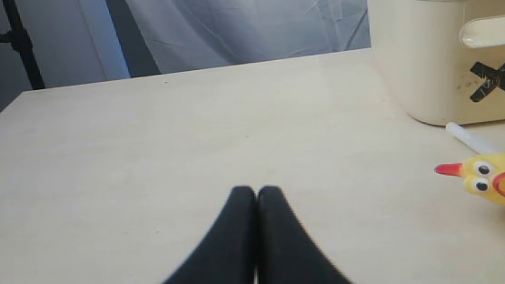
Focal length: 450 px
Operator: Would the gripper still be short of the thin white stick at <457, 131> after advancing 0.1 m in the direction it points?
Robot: yes
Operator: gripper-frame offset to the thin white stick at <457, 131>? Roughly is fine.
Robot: It's 0.20 m to the right, 0.12 m down and 0.31 m forward in the gripper's frame.
